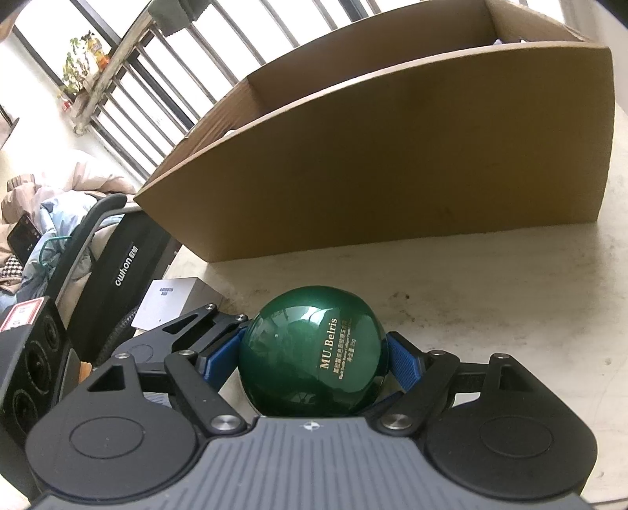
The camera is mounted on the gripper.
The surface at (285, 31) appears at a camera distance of 55.4 centimeters.
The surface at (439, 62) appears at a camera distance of 8.6 centimeters.
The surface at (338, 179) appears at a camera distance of 15.9 centimeters.
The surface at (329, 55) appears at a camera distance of 31.1 centimeters.
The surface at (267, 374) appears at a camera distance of 10.5 centimeters.
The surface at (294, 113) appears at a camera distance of 12.7 centimeters.
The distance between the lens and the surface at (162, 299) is 24.4 centimeters.
